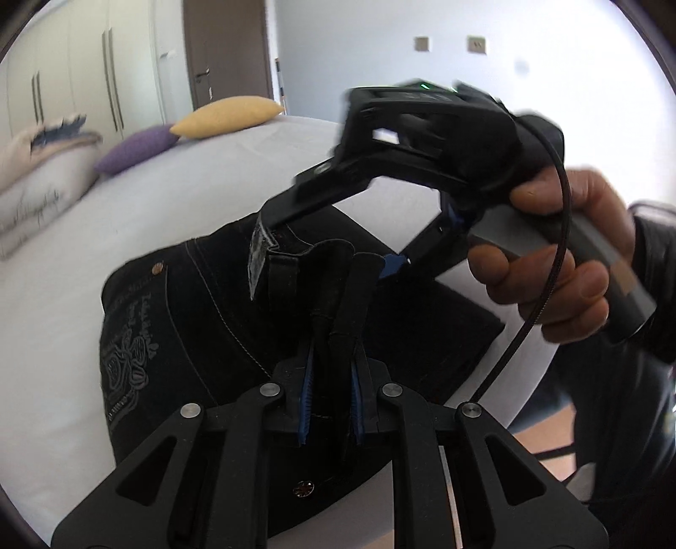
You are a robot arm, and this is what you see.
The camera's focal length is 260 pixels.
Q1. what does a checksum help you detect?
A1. It helps detect whether data was corrupted or changed in storage or transfer.

Q2. Camera-to-spot at pixel [409, 284] range?
A2. About 221mm

Q3. Depth reading at the spot at pixel [255, 78]?
A3. About 2591mm

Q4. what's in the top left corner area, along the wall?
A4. white cupboards with dark handles

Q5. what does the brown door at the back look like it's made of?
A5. It looks like it's made of wood.

Q6. Camera-to-spot at pixel [262, 63] range?
A6. About 2490mm

Q7. The bed seen at [169, 203] is how far from the camera?
A7. About 494mm

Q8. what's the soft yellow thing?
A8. It's a yellow pillow or cushion.

